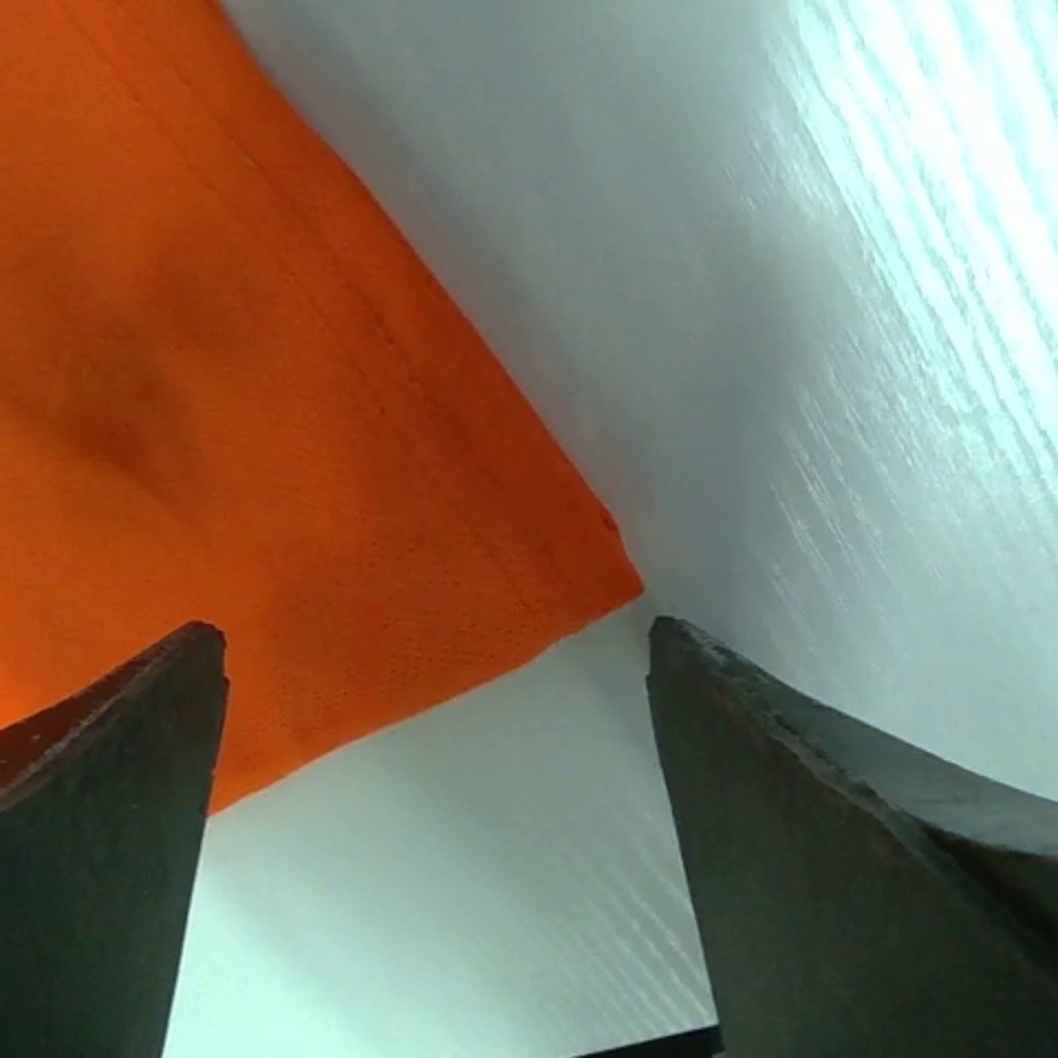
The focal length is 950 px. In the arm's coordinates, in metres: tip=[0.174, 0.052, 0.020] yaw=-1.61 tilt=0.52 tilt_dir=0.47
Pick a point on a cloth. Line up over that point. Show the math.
Cloth: at (1, 375)
Where the gripper would land: (450, 616)
Gap right in the image ≈ -0.074 m
Gap up in the image ≈ 0.036 m
Image right, in the arm's axes = (cos(yaw), sin(yaw)) = (cos(-1.61), sin(-1.61)) = (-0.039, -0.999)
Image up, in the arm's axes = (-sin(yaw), cos(yaw)) = (0.999, -0.039)
Move = gap right × image right + gap up × image up = -0.074 × (-0.039, -0.999) + 0.036 × (0.999, -0.039) = (0.039, 0.073) m
Target = tip + move = (0.174, 0.052) + (0.039, 0.073) = (0.213, 0.125) m
Length of the move = √(0.039² + 0.073²) = 0.083 m
Lined up before the move (within 0.02 m)? 0.083 ≥ 0.02, so no
